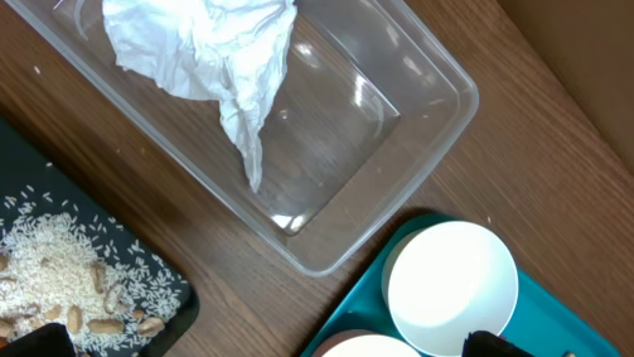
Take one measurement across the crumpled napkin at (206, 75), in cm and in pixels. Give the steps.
Physical size ≈ 13.5 cm
Edge pixels: (117, 59), (279, 88)
Apparent size = √((279 − 117)² + (88 − 59)²) = 165 px
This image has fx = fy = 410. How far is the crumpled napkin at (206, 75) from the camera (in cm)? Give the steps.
Distance = focal length × physical size / apparent size = 410 × 13.5 / 165 = 33.5 cm
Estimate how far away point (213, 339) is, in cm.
37.9
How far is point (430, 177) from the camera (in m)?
0.40
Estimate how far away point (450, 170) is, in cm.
39.7
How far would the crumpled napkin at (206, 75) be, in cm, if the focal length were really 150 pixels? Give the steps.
Distance = focal length × physical size / apparent size = 150 × 13.5 / 165 = 12.3 cm
